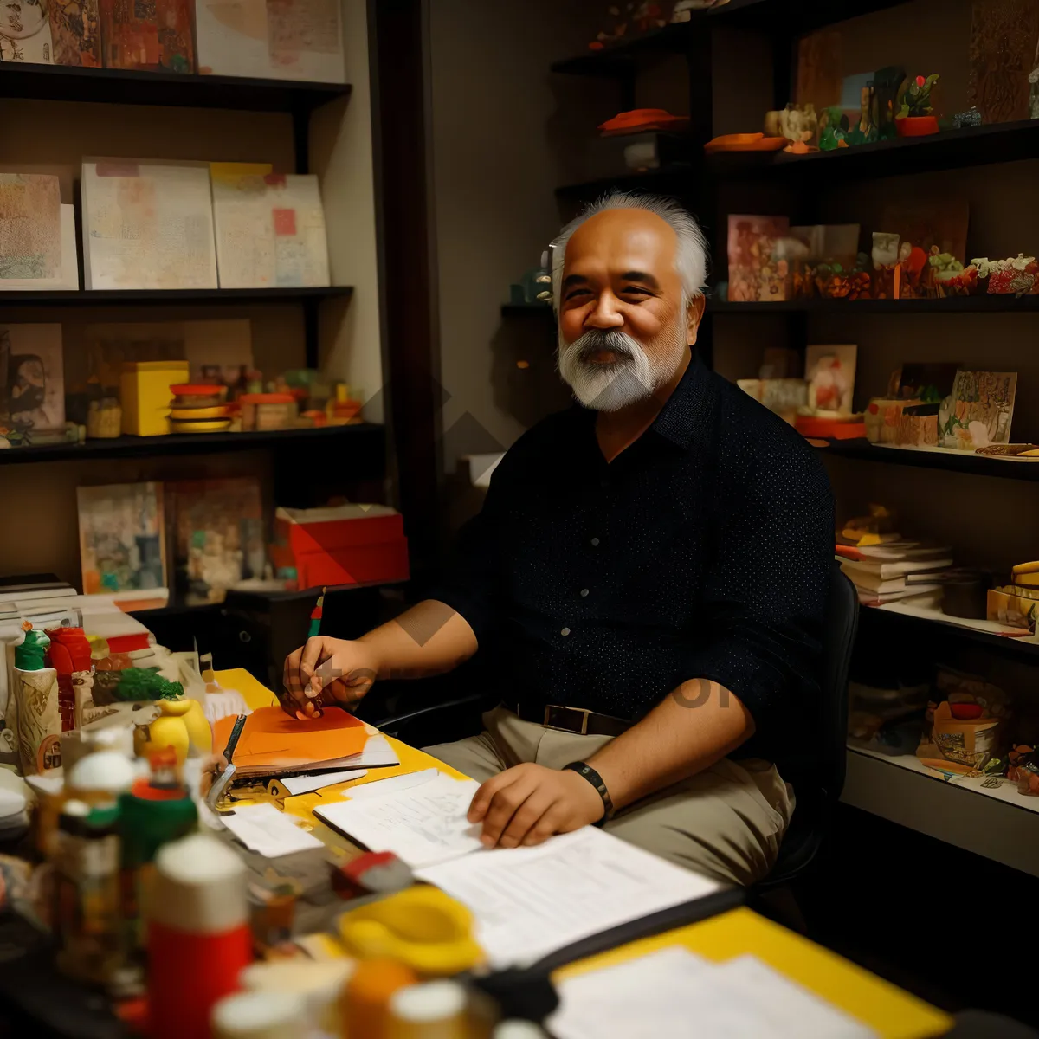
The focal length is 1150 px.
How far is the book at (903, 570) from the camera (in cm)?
288.7
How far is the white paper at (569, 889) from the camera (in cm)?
130.5
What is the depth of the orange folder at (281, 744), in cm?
177.6
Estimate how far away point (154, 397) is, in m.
3.152
